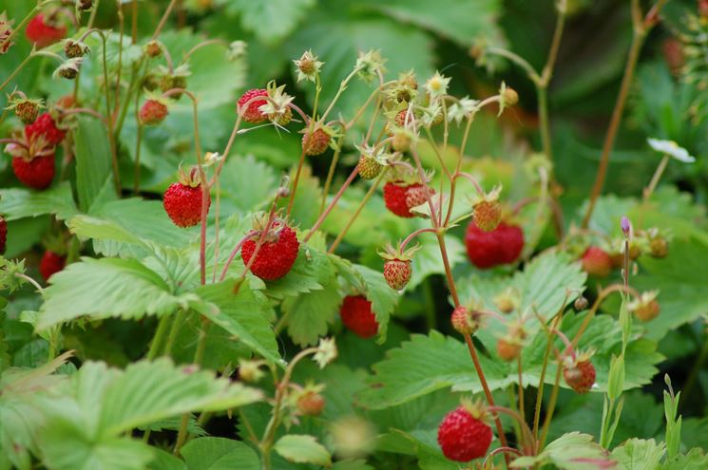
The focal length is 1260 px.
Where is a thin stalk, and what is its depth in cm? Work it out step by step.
Position in the image: (355, 214)
Opposite edges: (329, 253), (385, 170)
Size in the image = √((385 − 329)² + (253 − 170)²) = 100 px
Actual size ≈ 2.8 cm
Depth = focal length × actual size ÷ size in the image = 1260 × 2.8 ÷ 100 = 35.3 cm
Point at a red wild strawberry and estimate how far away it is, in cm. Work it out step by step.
Position in the image: (465, 433)
Opposite edges: (454, 460), (476, 404)
Size in the image = √((476 − 454)² + (460 − 404)²) = 60 px
Actual size ≈ 1.5 cm
Depth = focal length × actual size ÷ size in the image = 1260 × 1.5 ÷ 60 = 31.5 cm
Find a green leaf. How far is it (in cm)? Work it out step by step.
Position in the image: (107, 291)
Opposite edges: (45, 295), (193, 295)
Size in the image = 193 − 45 = 148 px
Actual size ≈ 3.4 cm
Depth = focal length × actual size ÷ size in the image = 1260 × 3.4 ÷ 148 = 28.9 cm
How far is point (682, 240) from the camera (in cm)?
43.5
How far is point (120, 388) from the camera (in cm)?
27.1
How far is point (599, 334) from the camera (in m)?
0.368
